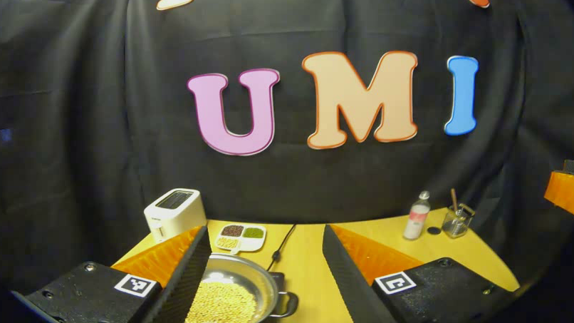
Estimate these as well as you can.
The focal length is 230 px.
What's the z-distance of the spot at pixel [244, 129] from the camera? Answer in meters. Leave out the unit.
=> 0.666
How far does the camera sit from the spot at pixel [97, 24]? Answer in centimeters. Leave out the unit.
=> 46.3
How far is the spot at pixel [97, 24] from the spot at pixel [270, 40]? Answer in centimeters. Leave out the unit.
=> 67.8
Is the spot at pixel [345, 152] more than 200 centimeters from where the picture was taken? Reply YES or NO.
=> NO
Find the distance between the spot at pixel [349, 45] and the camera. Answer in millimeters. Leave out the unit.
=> 559
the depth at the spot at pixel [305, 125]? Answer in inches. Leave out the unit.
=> 25.4
